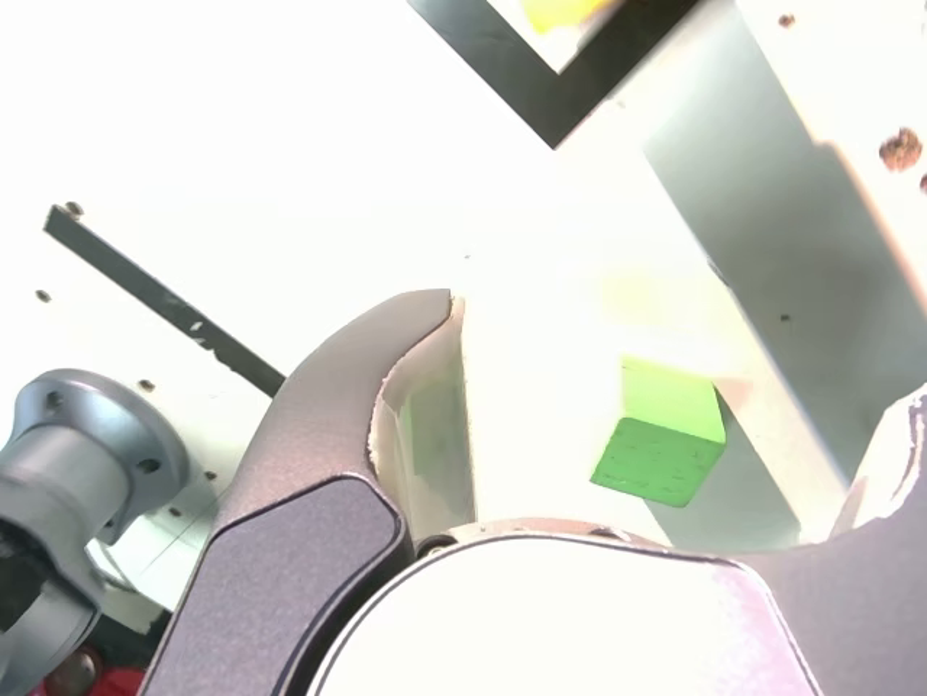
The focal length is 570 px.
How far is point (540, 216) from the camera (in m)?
0.212
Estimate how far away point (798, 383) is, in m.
0.228
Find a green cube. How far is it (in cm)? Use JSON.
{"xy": [668, 441], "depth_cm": 20.1}
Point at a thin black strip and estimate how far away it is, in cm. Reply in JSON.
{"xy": [168, 305], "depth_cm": 27.5}
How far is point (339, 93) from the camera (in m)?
0.202
